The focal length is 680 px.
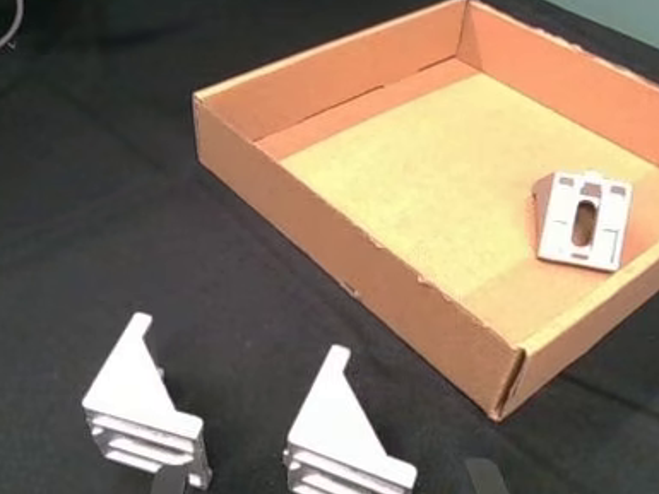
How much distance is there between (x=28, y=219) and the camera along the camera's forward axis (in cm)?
31.0

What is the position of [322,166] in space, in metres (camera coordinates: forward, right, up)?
(0.351, -0.004, 0.042)

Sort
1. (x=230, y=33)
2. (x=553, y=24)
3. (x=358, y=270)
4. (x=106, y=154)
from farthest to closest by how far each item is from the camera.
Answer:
(x=553, y=24)
(x=230, y=33)
(x=106, y=154)
(x=358, y=270)

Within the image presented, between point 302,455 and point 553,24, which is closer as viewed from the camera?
point 302,455

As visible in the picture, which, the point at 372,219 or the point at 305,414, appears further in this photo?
the point at 372,219

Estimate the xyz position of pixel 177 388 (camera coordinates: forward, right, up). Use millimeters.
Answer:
(250, -57, -53)

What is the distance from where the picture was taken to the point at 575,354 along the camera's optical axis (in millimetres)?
270

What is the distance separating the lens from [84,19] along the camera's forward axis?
0.456 metres

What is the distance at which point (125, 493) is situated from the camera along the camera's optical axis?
0.717 ft

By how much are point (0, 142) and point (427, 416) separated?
263 mm

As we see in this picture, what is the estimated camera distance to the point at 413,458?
23.8cm

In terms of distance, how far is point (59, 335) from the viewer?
0.862ft

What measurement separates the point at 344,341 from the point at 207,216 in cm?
9.6

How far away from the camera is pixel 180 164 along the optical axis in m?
0.347

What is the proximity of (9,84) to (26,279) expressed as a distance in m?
0.168

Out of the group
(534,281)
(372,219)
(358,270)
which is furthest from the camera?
(372,219)

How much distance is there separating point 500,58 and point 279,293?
0.745 feet

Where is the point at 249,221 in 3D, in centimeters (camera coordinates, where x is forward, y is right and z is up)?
(32.0, -3.9, 1.2)

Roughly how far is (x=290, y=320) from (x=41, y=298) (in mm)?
105

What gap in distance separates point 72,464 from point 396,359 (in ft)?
0.413

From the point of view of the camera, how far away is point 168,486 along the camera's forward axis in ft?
0.478

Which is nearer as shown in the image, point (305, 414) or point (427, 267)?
point (305, 414)

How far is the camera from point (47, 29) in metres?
0.442
